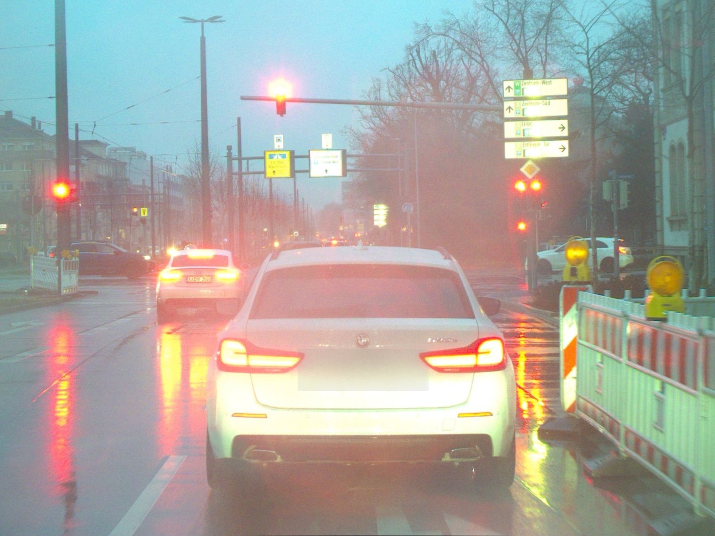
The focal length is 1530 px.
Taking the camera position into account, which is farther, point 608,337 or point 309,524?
point 608,337

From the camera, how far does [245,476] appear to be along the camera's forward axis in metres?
7.96

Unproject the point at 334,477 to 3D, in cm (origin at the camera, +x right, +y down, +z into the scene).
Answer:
(-12, 109, 802)

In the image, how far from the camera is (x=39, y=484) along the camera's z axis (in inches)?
376

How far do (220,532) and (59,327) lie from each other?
1333 millimetres

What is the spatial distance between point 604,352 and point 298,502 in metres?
4.77

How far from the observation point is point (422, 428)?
314 inches

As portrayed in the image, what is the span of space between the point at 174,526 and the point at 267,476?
536mm

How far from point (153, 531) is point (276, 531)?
64 centimetres

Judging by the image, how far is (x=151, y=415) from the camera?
310 inches

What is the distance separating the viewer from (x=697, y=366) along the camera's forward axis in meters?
8.07

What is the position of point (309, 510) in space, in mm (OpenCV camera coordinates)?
(-249, 1247, 7932)

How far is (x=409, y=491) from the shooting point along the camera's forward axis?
7924 mm

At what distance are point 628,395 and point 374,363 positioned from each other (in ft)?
9.32

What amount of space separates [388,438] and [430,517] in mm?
480

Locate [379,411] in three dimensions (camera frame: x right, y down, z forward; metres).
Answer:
(0.11, 0.74, 8.00)

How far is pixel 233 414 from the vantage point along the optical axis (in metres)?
8.05

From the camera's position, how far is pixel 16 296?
130 ft

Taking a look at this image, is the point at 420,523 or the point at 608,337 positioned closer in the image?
the point at 420,523

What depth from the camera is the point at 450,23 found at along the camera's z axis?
42.2 meters

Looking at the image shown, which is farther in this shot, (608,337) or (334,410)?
(608,337)
